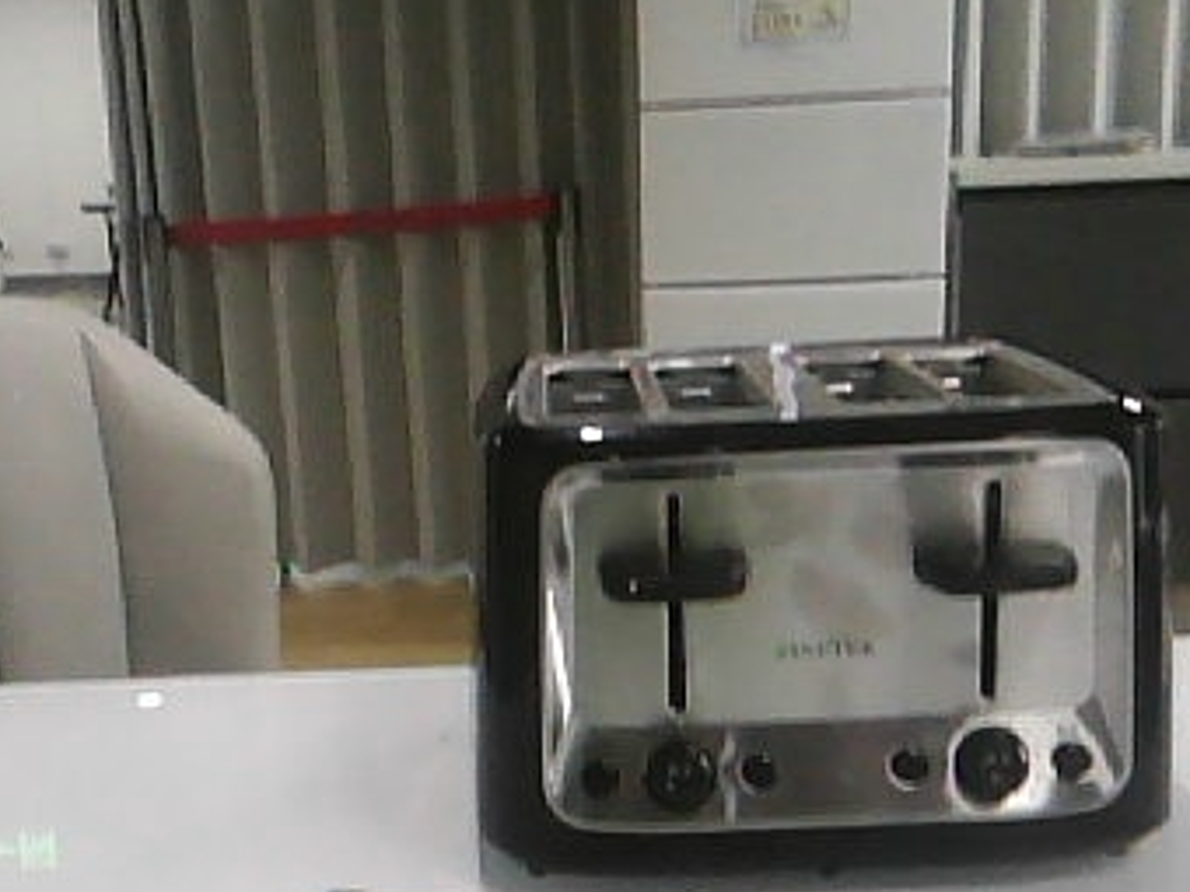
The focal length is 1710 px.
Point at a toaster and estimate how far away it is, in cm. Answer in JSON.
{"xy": [820, 606], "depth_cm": 62.9}
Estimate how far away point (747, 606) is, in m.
0.629
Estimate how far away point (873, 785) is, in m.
0.638
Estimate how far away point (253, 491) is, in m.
1.695
